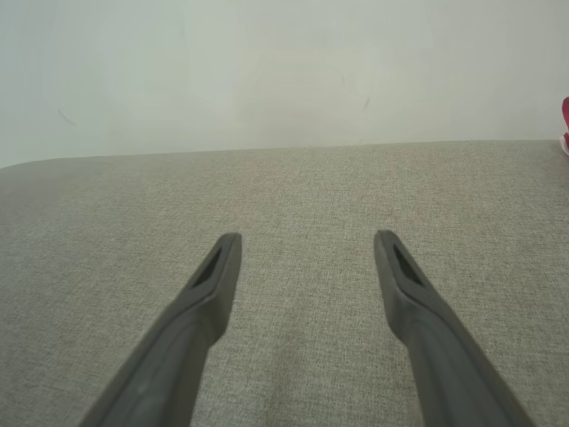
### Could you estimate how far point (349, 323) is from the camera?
15.9 cm

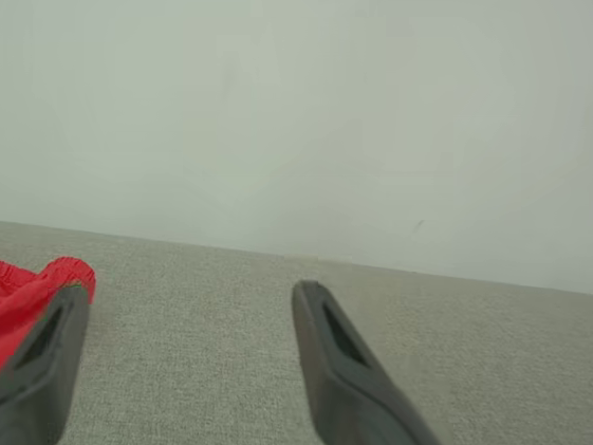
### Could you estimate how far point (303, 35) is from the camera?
57.5 cm

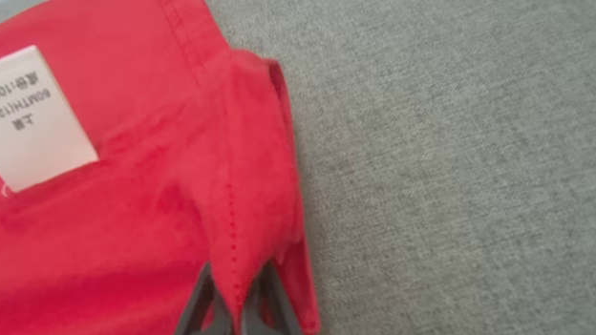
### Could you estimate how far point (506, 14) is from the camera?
16.5 cm

